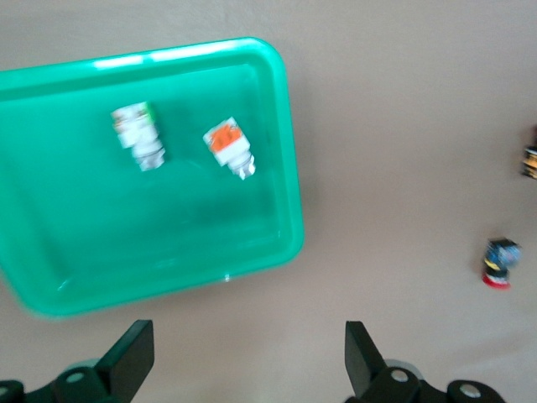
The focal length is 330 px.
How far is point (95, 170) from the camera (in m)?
0.353
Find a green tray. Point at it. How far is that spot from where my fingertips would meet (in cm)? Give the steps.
Where the fingertips would meet: pixel (250, 328), depth ≈ 16.4 cm
Green tray: pixel (277, 126), depth ≈ 35.4 cm
Ahead = object depth − fingertip depth = 35.4 − 16.4 = 19.0 cm
Right of the fingertips ≈ 1.7 cm
Down from the fingertips ≈ -14.8 cm
Total distance = √(ahead² + right² + down²) = √(19.0² + 1.7² + (-14.8)²) = 24.1 cm
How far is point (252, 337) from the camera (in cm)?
49.9
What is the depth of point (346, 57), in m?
0.363
